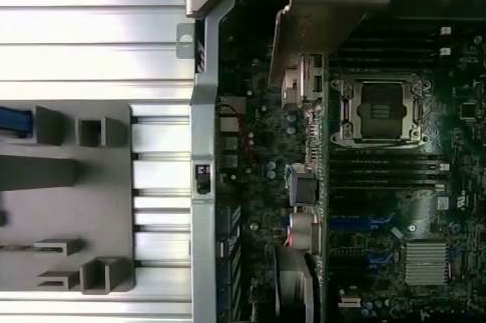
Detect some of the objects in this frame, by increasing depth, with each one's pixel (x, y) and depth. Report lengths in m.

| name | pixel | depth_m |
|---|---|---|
| cpu socket | [384, 112] | 0.404 |
| blue plastic part | [373, 260] | 0.406 |
| silver heatsink | [426, 261] | 0.411 |
| blue plastic part | [336, 223] | 0.411 |

